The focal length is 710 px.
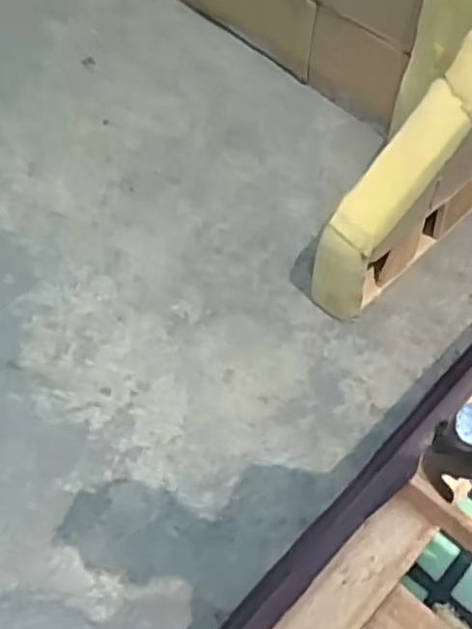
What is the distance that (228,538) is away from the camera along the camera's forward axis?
134.2 centimetres

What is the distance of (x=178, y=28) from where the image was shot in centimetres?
209.7

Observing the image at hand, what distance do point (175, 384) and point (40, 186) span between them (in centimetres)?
63.9

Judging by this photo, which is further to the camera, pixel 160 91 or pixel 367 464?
pixel 160 91

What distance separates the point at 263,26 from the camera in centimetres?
188.8

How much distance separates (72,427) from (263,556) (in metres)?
0.46

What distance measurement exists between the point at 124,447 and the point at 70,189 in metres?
0.71

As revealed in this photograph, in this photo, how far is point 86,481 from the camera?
1.41 metres

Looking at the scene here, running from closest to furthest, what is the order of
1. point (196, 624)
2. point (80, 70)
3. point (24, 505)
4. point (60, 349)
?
1. point (196, 624)
2. point (24, 505)
3. point (60, 349)
4. point (80, 70)

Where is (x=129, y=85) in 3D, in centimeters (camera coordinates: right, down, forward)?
(-25.7, -58.0, 191.8)

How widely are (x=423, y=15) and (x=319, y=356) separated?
808 millimetres

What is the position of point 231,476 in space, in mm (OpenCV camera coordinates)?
(-5, 318, 1401)

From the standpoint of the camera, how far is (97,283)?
1647mm

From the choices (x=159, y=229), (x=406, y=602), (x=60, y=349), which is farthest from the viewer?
(x=159, y=229)

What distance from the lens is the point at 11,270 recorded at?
1.66 m

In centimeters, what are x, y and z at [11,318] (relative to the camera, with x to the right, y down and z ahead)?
(-45.6, 1.3, 158.6)

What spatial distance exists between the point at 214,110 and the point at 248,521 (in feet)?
3.48

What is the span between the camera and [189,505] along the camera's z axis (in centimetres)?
138.1

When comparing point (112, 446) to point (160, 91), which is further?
point (160, 91)

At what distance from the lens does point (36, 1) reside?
7.216ft

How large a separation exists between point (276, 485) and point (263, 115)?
3.250 feet

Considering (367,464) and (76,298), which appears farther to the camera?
(76,298)

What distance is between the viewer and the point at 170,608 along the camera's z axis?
1.29 metres
